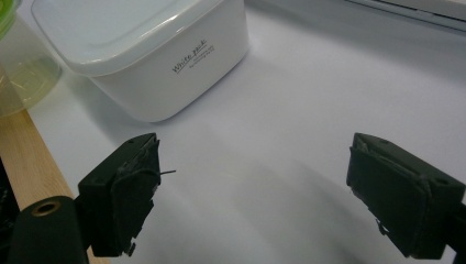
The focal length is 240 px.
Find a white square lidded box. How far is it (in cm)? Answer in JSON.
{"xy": [143, 50], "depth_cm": 11.1}
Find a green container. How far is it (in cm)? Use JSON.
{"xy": [21, 70], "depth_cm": 24.2}
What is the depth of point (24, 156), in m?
0.187
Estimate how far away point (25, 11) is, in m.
0.309
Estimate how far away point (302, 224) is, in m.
0.118
